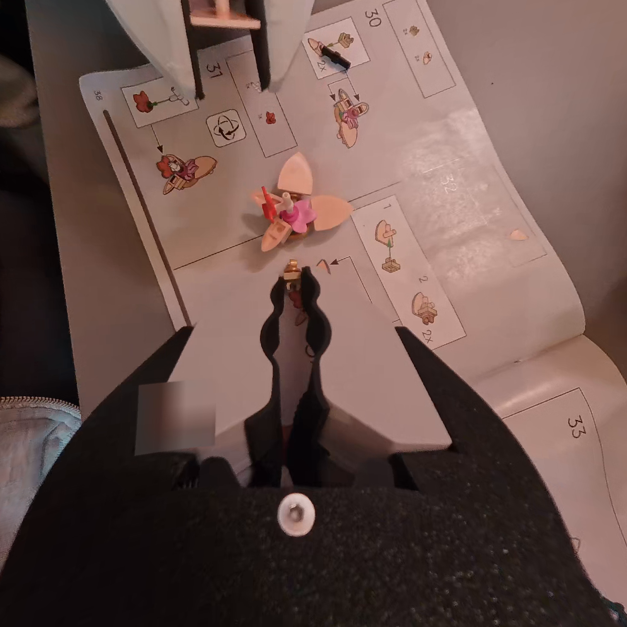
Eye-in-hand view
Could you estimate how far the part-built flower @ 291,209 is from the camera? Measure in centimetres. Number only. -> 13.1
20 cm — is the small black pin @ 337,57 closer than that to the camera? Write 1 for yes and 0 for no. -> 1
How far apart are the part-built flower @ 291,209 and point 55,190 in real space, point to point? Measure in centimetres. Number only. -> 11.6
